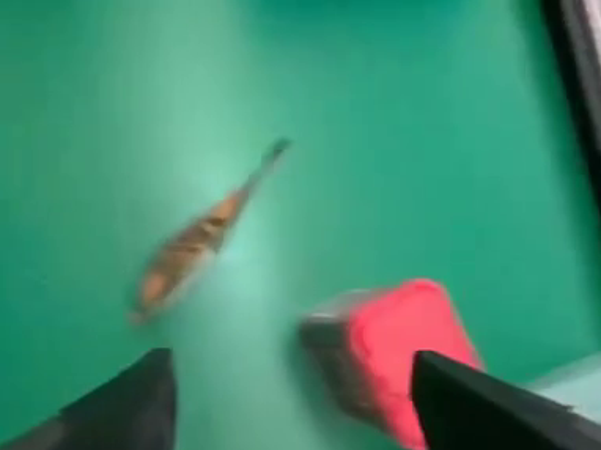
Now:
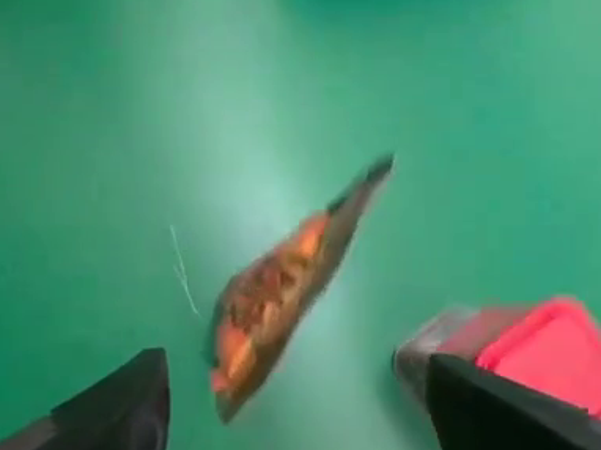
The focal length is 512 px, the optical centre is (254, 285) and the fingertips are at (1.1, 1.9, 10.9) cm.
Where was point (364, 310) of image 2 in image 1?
[274, 283]
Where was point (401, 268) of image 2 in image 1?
[310, 249]
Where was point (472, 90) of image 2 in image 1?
[392, 98]
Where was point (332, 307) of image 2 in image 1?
[251, 277]
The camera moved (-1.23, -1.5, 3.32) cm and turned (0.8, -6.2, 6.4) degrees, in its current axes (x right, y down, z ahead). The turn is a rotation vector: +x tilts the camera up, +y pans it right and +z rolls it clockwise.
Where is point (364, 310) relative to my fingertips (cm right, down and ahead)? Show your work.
In image 1: (274, 283)
Lens distortion: small
With the camera's turn undone = (274, 283) rotated by (-0.8, 6.2, -6.4) degrees = (330, 285)
Shift in x = 330 - 364 = -34 px
Pixels from centre = 330 - 254 = 76 px
Depth = (focal length * move right - pixels from centre * move ahead) / shift = (512 * (-1.23) - 76 * 3.32) / (-34) = (-629.76 - 252.32) / (-34) = -882.08 / (-34) = 25.9 cm
Right of the camera = (x - centre x) * depth / focal length = (364 - 254) * 25.9 / 512 = 5.6 cm
Down from the camera = (y - centre y) * depth / focal length = (310 - 285) * 25.9 / 512 = 1.3 cm
Offset = (right, down, depth) - fingertips = (5.6, 1.3, 25.9) - (1.1, 1.9, 10.9) = (4.5, -0.6, 15.0) cm
Between the fingers? no
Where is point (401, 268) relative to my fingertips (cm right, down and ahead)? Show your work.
In image 1: (310, 249)
Lens distortion: small
With the camera's turn undone = (310, 249) rotated by (-0.8, 6.2, -6.4) degrees = (363, 246)
Shift in x = 363 - 401 = -38 px
Pixels from centre = 363 - 254 = 109 px
Depth = (focal length * move right - pixels from centre * move ahead) / shift = (512 * (-1.23) - 109 * 3.32) / (-38) = (-629.76 - 361.88) / (-38) = -991.64 / (-38) = 26.1 cm
Right of the camera = (x - centre x) * depth / focal length = (401 - 254) * 26.1 / 512 = 7.5 cm
Down from the camera = (y - centre y) * depth / focal length = (268 - 285) * 26.1 / 512 = -0.9 cm
Offset = (right, down, depth) - fingertips = (7.5, -0.9, 26.1) - (1.1, 1.9, 10.9) = (6.4, -2.8, 15.2) cm
Between the fingers? no
